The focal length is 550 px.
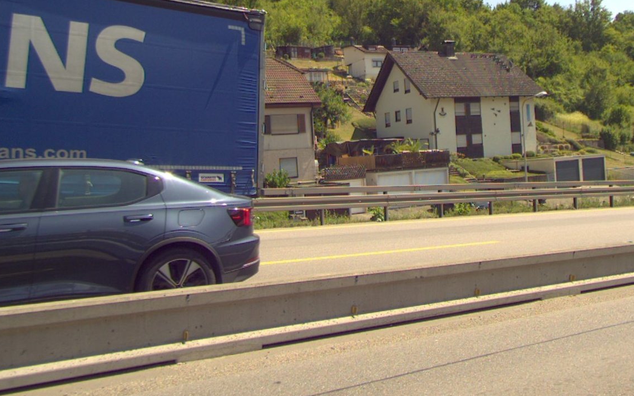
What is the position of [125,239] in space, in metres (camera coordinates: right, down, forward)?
(-1.65, 0.34, 4.84)

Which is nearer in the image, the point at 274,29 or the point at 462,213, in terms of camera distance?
the point at 274,29

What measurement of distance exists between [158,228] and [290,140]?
4467 millimetres

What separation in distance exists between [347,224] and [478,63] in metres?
45.4

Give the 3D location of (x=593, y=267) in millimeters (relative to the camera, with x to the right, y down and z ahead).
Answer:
(3369, 808, 6633)

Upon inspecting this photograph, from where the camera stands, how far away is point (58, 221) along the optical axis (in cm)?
460

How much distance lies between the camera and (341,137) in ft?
170

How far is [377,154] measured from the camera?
37.3 metres

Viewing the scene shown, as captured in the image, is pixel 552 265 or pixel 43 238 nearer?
pixel 43 238

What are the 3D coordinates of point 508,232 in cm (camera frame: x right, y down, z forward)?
(399, 69, 1135)

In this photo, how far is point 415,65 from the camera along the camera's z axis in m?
49.8

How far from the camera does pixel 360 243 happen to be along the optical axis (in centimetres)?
982

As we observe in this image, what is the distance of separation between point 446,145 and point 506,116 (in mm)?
7468

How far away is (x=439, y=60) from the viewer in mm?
51929

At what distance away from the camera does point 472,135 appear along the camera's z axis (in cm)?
4994

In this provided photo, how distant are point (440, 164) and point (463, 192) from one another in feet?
78.8

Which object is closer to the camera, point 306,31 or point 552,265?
point 552,265

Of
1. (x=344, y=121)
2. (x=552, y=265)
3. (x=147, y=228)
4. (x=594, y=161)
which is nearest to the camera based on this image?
(x=147, y=228)

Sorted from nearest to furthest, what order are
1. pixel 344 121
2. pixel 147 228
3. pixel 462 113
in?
pixel 147 228
pixel 462 113
pixel 344 121

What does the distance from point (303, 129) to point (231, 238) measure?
13.9 ft

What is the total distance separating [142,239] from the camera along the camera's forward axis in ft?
16.0

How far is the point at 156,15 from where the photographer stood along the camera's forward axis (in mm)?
7981

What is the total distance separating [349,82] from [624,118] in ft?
116
